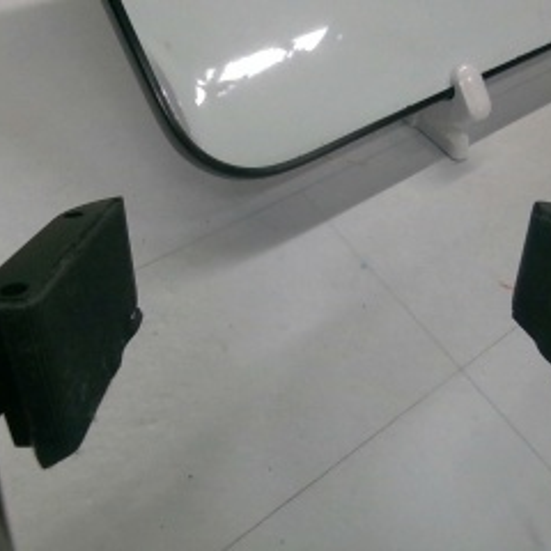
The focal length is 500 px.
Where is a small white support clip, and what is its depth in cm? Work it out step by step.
Position in the image: (444, 120)
Endpoints: (435, 142), (485, 86)
Size in pixels = √((485 - 435)² + (142 - 86)²) = 75 px
Actual size ≈ 3.2 cm
Distance from the camera = focal length · actual size / size in pixels = 500 · 3.2 / 75 = 21.3 cm
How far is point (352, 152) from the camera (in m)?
0.22
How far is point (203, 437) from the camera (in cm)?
14.7
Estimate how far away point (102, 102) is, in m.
0.22
